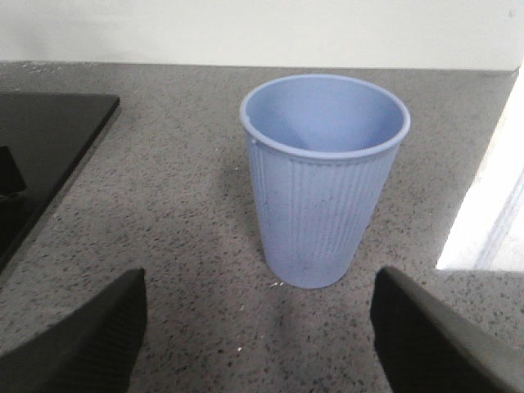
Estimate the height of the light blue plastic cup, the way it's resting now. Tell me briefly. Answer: The light blue plastic cup stands 10.7cm high.
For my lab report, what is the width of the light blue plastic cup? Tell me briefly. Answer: A grasp on the light blue plastic cup requires a jaw opening of about 7.1cm.
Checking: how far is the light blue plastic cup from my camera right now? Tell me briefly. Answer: From the lens, the light blue plastic cup is about 24.6cm away.
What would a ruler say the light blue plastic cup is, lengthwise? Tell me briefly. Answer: The overall length of the light blue plastic cup works out to 11.6cm.
